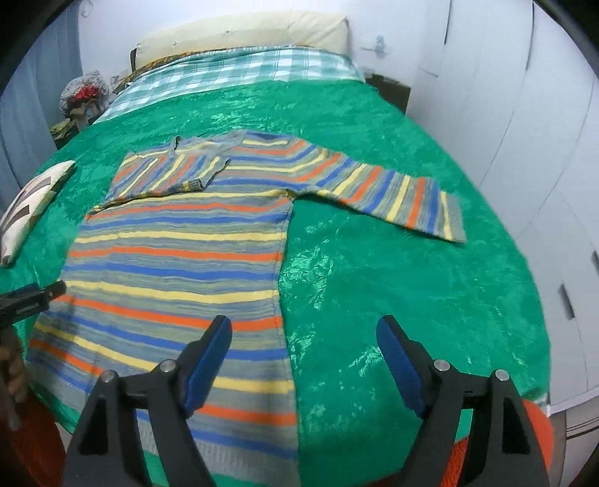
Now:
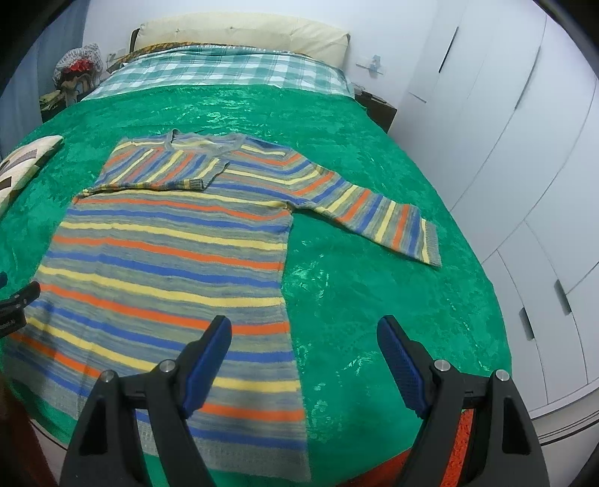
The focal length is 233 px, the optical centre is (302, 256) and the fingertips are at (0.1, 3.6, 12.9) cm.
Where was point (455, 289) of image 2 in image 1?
[483, 267]
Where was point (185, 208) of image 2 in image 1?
[185, 209]
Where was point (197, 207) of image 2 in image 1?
[196, 207]
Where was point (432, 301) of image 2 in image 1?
[457, 282]
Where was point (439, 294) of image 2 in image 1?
[465, 274]
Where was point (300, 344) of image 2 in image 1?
[297, 339]
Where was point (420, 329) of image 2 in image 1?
[441, 318]
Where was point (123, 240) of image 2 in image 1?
[127, 247]
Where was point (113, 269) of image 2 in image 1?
[118, 276]
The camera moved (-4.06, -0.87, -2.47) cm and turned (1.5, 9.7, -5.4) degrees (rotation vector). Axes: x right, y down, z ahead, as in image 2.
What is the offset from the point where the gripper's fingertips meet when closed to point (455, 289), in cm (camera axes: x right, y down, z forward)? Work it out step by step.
Same point in image 1: (483, 267)
Lens distortion: too large to triangulate
Estimated depth ~ 28.0 cm
Right of the camera ~ 22.3 cm
Down from the camera ~ 4.8 cm
From the fingertips = (right, down, depth) - fingertips = (22.3, 4.8, 28.0) - (0.1, 3.6, 12.9) = (22.2, 1.2, 15.1) cm
Would the fingertips close on that exact spot? no
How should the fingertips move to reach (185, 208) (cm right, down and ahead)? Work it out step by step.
Same point in image 1: (185, 209)
Lens distortion: large, but it has little effect on this depth
Corrected for the turn = (185, 209) rotated by (-1.5, -9.7, 5.4) degrees = (137, 197)
Disparity in x = 137 - 185 = -48 px
Pixels from centre = 137 - 302 = -165 px
Depth = (focal length * move right - pixels from centre * move ahead) / disparity = (233 * (-4.06) - (-165) * (-2.47)) / (-48) = (-945.98 - 407.55) / (-48) = -1353.53 / (-48) = 28.2 cm
Right of the camera ~ -15.9 cm
Down from the camera ~ -6.5 cm
From the fingertips = (right, down, depth) - fingertips = (-15.9, -6.5, 28.2) - (0.1, 3.6, 12.9) = (-16.0, -10.1, 15.3) cm
Would the fingertips close on that exact spot? no
